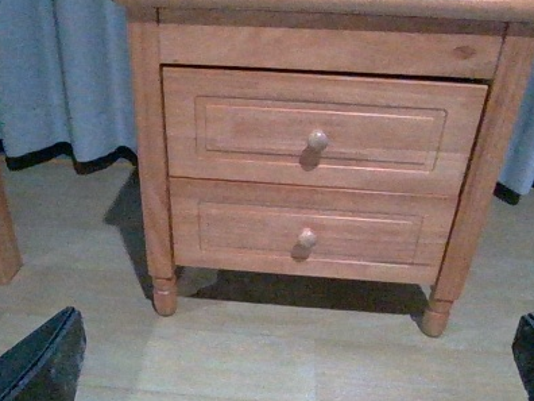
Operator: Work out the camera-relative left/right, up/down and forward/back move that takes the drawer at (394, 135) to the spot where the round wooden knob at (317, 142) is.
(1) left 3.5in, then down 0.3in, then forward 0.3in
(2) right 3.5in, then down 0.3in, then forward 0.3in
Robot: (1)
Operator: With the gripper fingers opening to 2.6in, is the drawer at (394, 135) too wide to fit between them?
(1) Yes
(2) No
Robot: (1)
